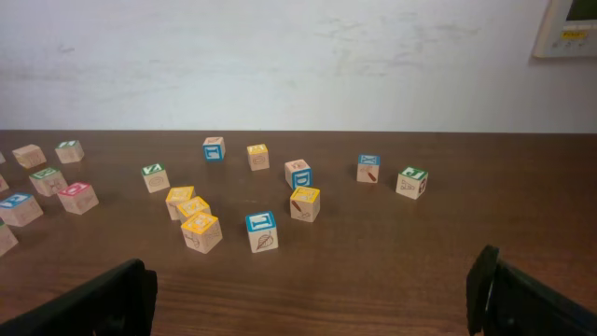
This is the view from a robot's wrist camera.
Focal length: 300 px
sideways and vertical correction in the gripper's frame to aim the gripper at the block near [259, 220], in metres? It's 0.041 m left and 0.122 m down.
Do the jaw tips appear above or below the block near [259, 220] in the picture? The jaw tips appear below the block near [259, 220] in the picture.
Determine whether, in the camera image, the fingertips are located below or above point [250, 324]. The fingertips appear above point [250, 324] in the camera image.
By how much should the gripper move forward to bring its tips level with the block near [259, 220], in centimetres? That'd be 20.9 cm.
